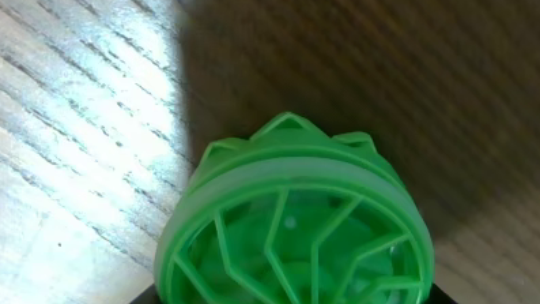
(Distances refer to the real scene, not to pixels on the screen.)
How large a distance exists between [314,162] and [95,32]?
0.157 feet

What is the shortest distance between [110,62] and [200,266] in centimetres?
4.3

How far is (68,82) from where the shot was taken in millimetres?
88

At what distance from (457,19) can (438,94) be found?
0.59 inches

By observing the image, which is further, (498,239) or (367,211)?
(498,239)

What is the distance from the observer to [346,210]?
0.250ft

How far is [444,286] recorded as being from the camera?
11.2 cm

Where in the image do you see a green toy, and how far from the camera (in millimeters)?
[294, 265], 78 millimeters

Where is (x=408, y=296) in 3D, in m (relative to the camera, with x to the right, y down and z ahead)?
(0.026, 0.027, 0.082)

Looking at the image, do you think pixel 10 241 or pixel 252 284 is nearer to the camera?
pixel 252 284

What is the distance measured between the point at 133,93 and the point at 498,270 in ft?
0.316

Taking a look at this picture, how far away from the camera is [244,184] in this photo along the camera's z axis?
7.5 cm

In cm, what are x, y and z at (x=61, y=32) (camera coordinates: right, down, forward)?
(-3.9, -2.2, 8.4)

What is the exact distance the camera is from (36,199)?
3.97 inches

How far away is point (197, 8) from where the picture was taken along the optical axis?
8.1 cm

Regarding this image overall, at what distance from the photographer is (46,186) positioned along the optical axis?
0.326ft

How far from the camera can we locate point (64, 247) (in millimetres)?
107

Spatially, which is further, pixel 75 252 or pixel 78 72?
pixel 75 252
